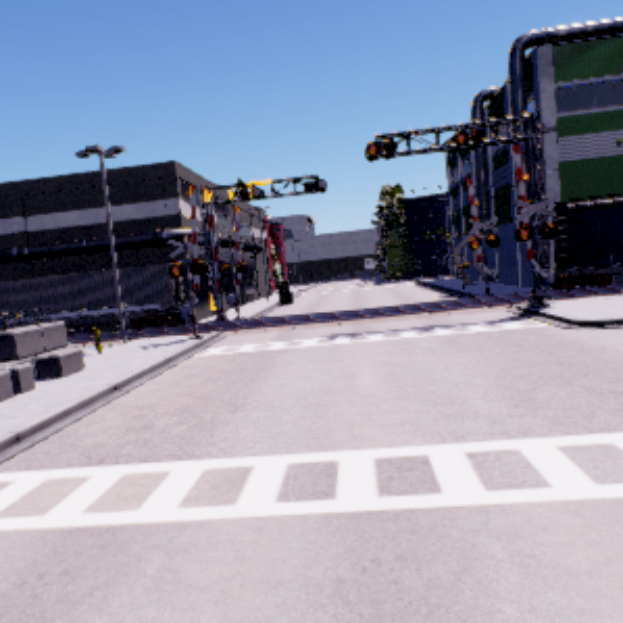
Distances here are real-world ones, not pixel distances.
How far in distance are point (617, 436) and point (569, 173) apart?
35.7 metres

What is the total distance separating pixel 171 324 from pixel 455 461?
107 feet

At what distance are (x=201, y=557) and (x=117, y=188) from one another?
41.0 meters

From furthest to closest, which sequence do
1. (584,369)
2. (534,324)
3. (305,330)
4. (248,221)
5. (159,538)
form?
(248,221) → (305,330) → (534,324) → (584,369) → (159,538)

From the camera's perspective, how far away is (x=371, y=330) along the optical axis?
1250 inches

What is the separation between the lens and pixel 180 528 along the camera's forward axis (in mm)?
8343

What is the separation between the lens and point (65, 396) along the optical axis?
60.1 ft

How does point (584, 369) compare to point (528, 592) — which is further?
point (584, 369)

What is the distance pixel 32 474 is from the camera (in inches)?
453

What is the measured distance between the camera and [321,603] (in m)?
6.16

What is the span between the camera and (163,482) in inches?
409

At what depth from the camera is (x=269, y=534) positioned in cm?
791

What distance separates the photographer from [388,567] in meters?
6.80

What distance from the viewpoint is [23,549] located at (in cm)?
804

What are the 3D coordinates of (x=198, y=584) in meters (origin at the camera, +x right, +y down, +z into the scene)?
(-1.19, 2.86, 6.73)

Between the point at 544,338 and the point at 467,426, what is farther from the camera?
the point at 544,338

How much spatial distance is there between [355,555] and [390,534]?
26.1 inches

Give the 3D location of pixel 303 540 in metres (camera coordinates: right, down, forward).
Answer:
(-0.12, 2.70, 7.66)

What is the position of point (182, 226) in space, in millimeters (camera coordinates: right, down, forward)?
(-8849, -5596, 44840)

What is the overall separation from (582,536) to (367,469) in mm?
3589

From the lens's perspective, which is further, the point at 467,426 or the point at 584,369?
the point at 584,369

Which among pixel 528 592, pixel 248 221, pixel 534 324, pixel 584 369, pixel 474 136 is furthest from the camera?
pixel 248 221

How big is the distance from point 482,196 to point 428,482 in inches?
2016
